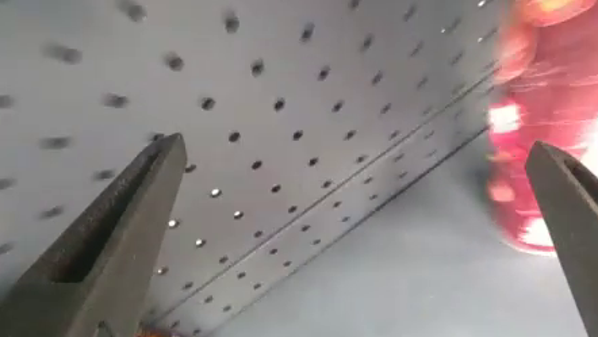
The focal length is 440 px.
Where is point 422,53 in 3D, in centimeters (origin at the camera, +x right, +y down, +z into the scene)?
(6.4, -5.9, 22.7)

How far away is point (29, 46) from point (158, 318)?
0.177 m

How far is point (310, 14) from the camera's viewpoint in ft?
0.579

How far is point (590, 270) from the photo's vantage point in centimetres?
9.4

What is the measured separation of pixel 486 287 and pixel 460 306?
2.0 cm

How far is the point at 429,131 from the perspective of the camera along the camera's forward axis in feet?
0.913

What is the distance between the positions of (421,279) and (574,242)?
182 millimetres

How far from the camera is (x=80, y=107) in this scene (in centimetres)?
15.4

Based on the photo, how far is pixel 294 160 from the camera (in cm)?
23.1

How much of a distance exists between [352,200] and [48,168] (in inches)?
6.87

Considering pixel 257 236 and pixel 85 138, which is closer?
pixel 85 138

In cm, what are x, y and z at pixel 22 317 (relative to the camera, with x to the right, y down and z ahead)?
(-4.5, 2.5, 7.4)

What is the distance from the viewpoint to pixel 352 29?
0.193 m

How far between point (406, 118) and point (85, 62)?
0.173 metres

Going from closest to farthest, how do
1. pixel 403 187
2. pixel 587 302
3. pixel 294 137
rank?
pixel 587 302 < pixel 294 137 < pixel 403 187

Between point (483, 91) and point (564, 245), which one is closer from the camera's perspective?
point (564, 245)

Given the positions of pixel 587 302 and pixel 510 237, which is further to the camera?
pixel 510 237

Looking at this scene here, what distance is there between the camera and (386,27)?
203mm

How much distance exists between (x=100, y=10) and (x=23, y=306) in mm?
95

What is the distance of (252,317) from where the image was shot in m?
0.293

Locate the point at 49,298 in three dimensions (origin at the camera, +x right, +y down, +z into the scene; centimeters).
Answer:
(-4.3, 2.2, 7.7)

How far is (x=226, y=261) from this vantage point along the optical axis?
0.258 metres

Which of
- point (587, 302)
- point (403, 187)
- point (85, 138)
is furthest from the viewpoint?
point (403, 187)
